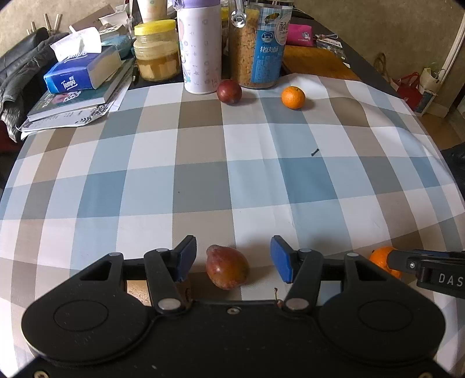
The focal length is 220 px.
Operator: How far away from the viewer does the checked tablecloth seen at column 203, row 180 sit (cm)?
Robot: 25 cm
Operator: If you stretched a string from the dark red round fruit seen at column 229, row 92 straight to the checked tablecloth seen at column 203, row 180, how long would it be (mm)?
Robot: 146 mm
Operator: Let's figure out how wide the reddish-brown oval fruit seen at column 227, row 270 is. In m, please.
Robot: 0.04 m
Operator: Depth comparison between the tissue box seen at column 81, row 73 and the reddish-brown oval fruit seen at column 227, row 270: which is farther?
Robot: the tissue box
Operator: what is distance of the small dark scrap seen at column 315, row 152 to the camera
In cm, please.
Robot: 28 cm
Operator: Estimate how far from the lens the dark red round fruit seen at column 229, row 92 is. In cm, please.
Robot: 30 cm
